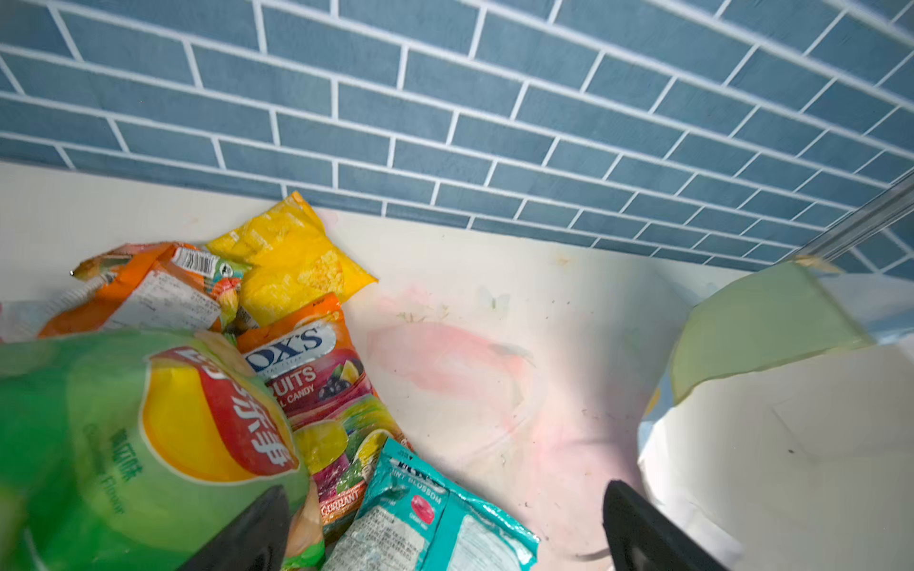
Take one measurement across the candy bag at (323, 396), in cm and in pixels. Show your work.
True size ≈ 14.4 cm
Edges: (286, 317), (365, 487)
Size in pixels = √((365 − 286)² + (487 − 317)²) = 187 px
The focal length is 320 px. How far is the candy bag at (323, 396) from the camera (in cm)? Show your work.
Depth = focal length × true size ÷ size in pixels = 320 × 14.4 ÷ 187 = 24.6 cm
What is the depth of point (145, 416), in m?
0.124
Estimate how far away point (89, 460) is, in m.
0.108
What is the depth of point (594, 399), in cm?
34.5
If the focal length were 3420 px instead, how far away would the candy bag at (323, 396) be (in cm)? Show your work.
Depth = focal length × true size ÷ size in pixels = 3420 × 14.4 ÷ 187 = 263.4 cm
